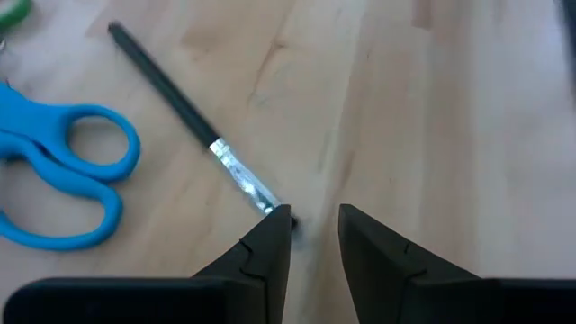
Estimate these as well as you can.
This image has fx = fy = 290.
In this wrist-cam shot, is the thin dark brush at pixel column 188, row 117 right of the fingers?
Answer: No.
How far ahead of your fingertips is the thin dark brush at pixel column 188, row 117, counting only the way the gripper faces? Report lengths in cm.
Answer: 3 cm.
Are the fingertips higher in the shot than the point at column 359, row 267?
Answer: Yes.
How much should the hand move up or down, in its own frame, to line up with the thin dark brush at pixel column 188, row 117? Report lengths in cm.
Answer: Up 3 cm.
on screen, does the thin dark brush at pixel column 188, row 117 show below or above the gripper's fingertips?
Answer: Above.
